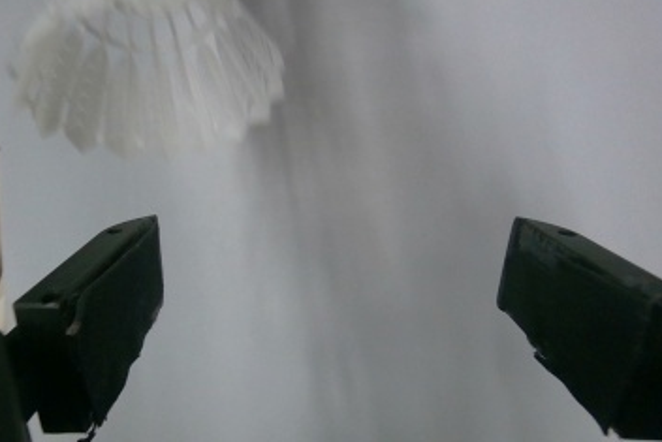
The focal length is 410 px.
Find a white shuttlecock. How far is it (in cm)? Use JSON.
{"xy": [149, 68], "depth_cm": 22.0}
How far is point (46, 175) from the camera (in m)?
0.22
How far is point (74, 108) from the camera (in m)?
0.22
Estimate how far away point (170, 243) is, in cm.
20.7
